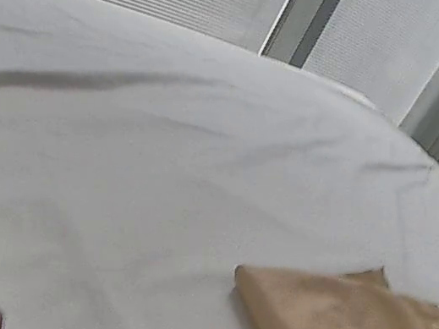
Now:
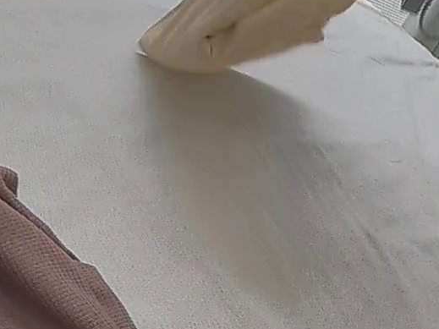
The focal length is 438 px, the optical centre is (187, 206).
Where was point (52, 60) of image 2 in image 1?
[48, 175]
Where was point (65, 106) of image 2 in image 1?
[57, 228]
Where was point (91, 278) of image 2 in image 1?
out of view
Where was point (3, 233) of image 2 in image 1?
out of view
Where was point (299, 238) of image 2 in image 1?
out of view
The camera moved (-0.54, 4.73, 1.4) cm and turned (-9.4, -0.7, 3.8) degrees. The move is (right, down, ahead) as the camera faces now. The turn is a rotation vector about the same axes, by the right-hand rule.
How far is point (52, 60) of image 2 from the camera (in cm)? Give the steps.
In image 1: (48, 175)
Lens distortion: too large to triangulate
Depth ≈ 38.2 cm
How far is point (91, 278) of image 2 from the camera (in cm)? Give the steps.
In image 1: out of view, so can't triangulate
Depth ≈ 23.2 cm
